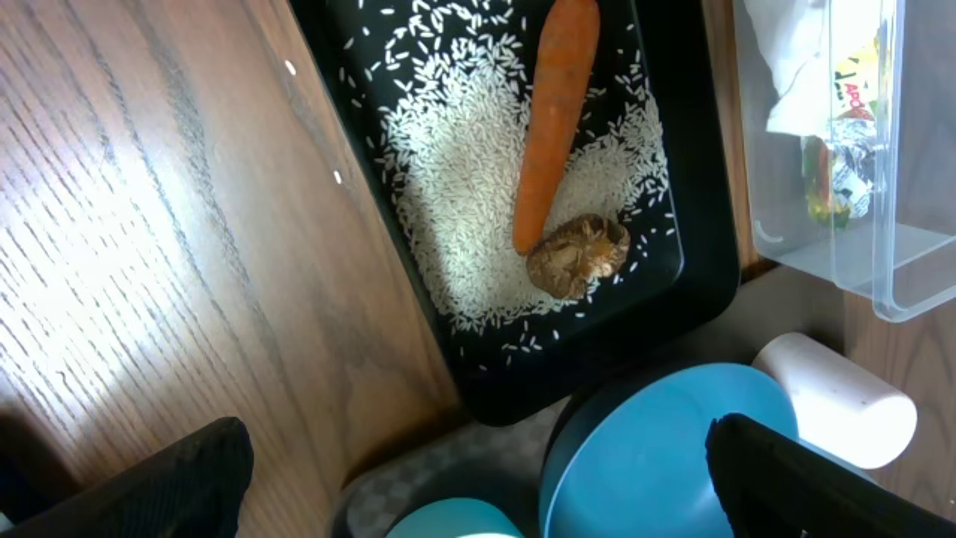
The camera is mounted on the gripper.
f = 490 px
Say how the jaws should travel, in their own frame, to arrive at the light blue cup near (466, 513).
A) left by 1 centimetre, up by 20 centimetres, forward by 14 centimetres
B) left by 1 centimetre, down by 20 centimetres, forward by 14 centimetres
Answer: B
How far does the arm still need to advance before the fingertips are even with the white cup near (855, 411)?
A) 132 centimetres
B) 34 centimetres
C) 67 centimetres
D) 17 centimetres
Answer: D
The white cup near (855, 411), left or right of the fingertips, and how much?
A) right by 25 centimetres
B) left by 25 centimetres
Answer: A
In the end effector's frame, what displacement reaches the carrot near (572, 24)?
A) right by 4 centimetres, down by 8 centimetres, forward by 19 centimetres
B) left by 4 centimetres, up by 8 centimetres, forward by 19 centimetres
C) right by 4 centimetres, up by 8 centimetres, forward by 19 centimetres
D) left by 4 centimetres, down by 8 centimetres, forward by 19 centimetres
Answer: C
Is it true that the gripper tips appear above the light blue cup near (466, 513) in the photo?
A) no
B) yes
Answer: B
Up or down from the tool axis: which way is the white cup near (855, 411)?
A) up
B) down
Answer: B
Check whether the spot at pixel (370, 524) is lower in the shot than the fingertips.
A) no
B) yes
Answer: B
